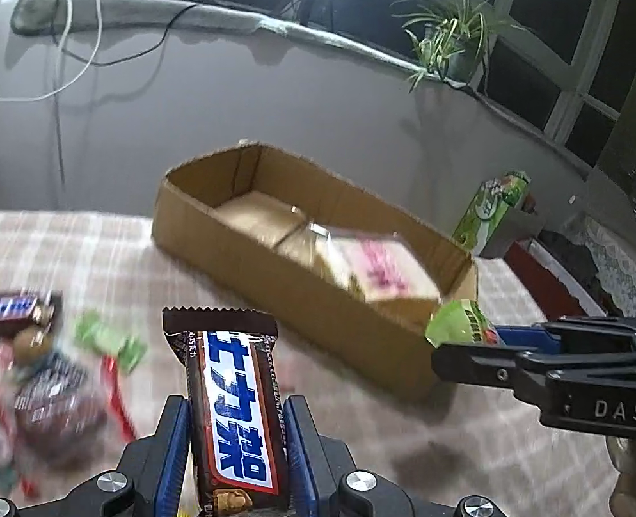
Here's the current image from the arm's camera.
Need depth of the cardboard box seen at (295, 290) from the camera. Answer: The camera sees the cardboard box seen at (295, 290) at a depth of 0.263 meters.
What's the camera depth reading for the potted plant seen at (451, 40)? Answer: The estimated depth of the potted plant seen at (451, 40) from the camera is 0.669 meters.
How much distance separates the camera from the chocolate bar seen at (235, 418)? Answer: The chocolate bar seen at (235, 418) has a depth from the camera of 0.103 meters.
